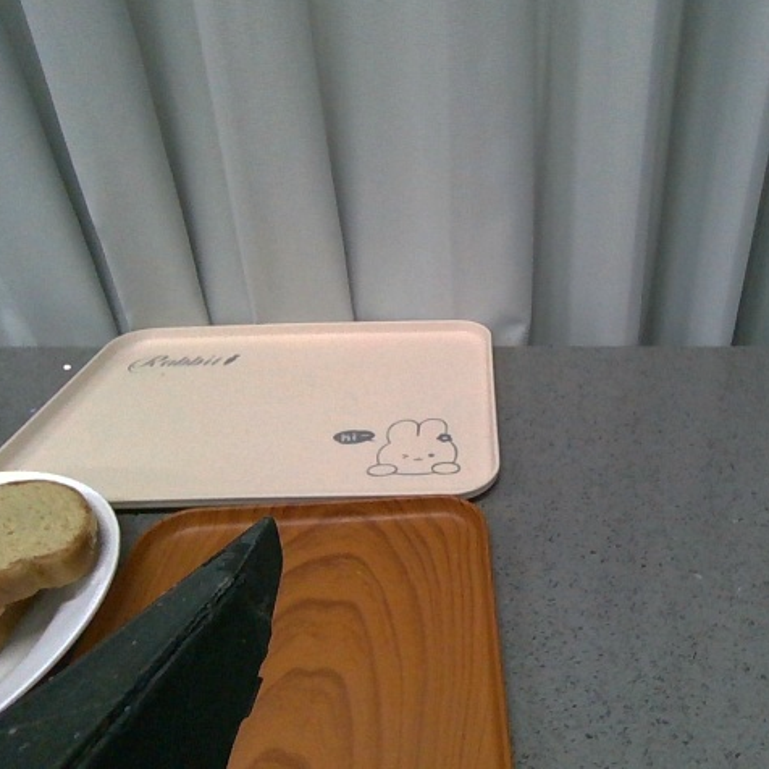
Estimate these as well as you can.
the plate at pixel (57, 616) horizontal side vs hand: Left
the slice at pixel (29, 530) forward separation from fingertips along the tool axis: 19 centimetres
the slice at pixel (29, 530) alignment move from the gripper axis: Left: 25 centimetres, down: 17 centimetres
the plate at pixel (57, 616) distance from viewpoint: 34 centimetres
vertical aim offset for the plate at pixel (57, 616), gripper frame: Down: 21 centimetres
